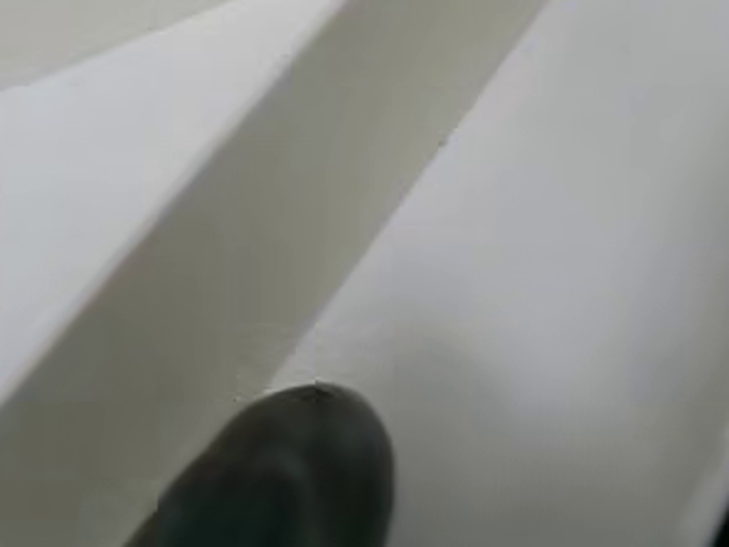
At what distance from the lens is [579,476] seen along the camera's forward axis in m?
0.103

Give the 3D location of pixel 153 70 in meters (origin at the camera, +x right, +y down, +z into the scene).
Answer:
(-0.043, -0.042, 0.221)

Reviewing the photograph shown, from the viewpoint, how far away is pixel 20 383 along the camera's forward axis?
0.089 meters

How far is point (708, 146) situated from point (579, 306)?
0.029 m

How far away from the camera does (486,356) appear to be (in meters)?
0.125

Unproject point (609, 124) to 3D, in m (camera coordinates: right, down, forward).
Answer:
(0.035, -0.021, 0.143)

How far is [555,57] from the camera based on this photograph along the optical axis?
0.156m

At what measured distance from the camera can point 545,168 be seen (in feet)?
0.475

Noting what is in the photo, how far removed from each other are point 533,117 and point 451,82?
1.3 cm

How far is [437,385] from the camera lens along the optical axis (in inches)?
4.83

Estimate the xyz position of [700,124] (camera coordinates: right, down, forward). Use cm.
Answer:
(4.6, -2.1, 13.7)

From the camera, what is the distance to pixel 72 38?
214 mm

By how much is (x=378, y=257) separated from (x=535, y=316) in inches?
1.01

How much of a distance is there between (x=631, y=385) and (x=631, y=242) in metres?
0.025

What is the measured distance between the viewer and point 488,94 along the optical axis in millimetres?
157

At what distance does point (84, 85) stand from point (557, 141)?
0.122 m

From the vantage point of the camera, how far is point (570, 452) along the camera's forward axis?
0.349 ft
